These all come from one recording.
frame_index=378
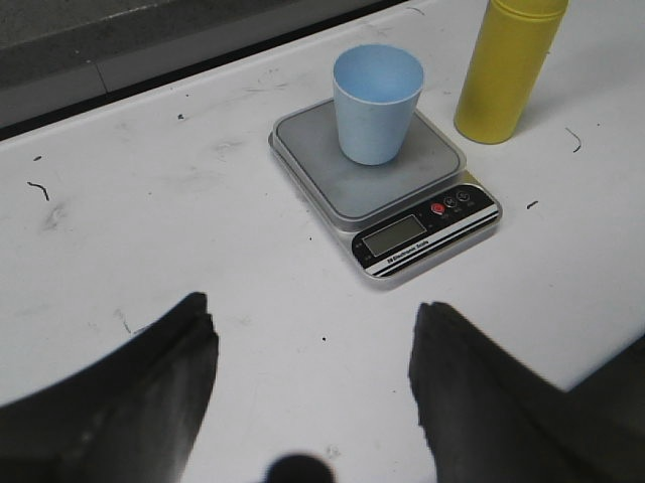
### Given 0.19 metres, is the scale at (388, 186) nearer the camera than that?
Nope

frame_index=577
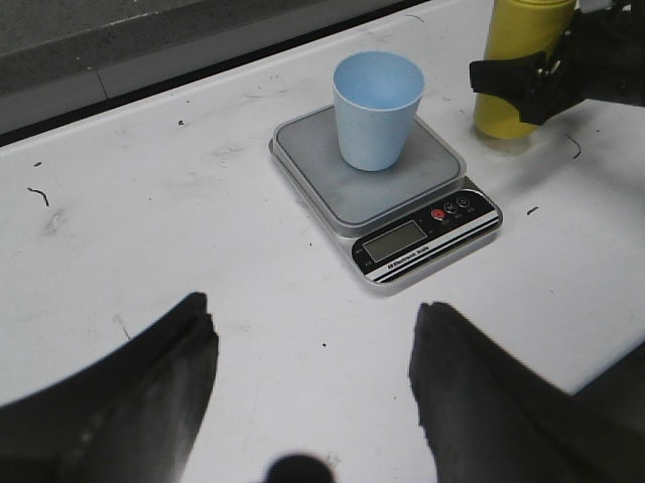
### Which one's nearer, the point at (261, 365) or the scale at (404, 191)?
The point at (261, 365).

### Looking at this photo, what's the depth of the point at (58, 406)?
It's 0.070 metres away.

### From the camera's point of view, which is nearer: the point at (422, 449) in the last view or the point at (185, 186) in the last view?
Closer: the point at (422, 449) in the last view

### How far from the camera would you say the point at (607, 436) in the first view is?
Estimated at 0.068 metres.

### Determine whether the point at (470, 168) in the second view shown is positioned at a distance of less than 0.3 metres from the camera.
Nope

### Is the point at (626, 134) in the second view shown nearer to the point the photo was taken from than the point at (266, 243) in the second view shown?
Nope

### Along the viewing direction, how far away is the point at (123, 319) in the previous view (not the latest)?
Looks like 0.399 metres.

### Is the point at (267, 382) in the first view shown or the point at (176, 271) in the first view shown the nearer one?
the point at (267, 382) in the first view shown

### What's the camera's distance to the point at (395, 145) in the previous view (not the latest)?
0.437 metres from the camera.

